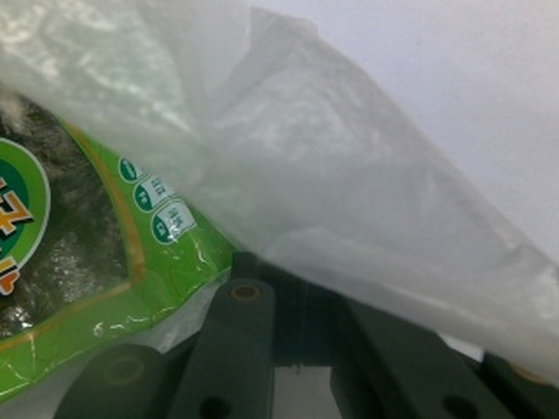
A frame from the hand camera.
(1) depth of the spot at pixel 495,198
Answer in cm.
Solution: 13.2 cm
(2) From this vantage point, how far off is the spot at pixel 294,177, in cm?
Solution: 11.7 cm
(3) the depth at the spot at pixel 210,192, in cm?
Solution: 11.4 cm
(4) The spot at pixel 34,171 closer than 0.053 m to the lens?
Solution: no
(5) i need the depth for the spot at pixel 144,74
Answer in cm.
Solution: 13.6 cm
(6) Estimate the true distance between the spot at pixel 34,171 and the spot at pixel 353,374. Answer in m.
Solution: 0.102 m
